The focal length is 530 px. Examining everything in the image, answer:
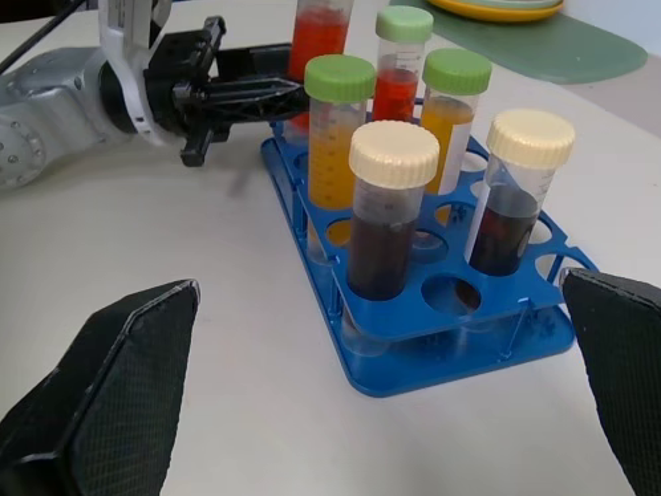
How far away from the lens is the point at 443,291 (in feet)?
0.833

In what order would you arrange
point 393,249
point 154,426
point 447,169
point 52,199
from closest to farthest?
point 154,426 → point 393,249 → point 447,169 → point 52,199

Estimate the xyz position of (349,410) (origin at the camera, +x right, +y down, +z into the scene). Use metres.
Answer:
(0.009, 0.076, 0.242)

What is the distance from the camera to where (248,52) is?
34.4 centimetres

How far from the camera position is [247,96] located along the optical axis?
0.306 meters

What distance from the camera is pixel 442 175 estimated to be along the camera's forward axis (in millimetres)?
296

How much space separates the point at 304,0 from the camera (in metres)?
0.278

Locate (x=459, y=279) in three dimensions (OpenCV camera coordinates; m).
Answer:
(0.063, 0.015, 0.253)

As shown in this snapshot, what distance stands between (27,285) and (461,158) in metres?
0.257

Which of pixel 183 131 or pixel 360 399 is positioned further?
pixel 183 131

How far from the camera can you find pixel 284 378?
25.4 cm

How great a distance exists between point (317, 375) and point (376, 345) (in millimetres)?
32

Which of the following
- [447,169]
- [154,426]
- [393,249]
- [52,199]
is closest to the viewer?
[154,426]

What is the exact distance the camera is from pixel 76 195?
35.7 cm

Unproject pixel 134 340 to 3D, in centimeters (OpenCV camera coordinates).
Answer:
(-2.7, 1.3, 7.2)

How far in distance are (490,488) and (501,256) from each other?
103mm

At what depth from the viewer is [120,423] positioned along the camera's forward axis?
66 mm

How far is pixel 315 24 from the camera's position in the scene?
0.282m

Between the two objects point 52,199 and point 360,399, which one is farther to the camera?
point 52,199

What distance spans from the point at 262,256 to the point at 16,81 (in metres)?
0.187

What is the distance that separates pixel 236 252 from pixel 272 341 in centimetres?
7.4

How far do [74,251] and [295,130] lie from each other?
15.5cm

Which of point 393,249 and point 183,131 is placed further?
point 183,131
